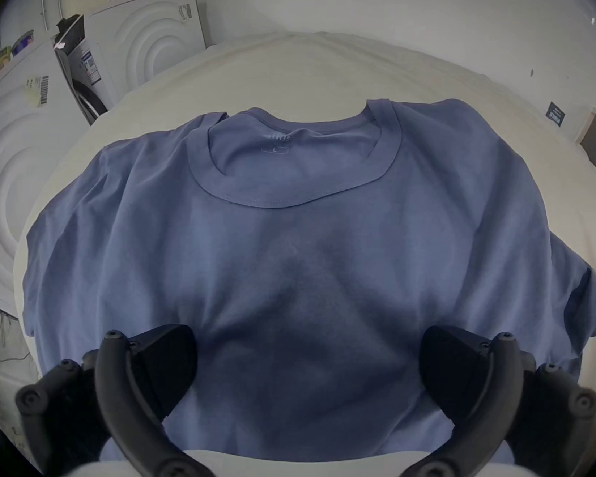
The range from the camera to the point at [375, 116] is 135 mm.
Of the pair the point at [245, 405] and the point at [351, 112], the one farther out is the point at [351, 112].
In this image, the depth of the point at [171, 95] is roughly 227 mm.
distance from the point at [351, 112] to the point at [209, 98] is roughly 170 mm
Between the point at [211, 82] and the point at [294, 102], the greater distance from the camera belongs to the point at [211, 82].
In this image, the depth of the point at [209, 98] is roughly 197 mm.
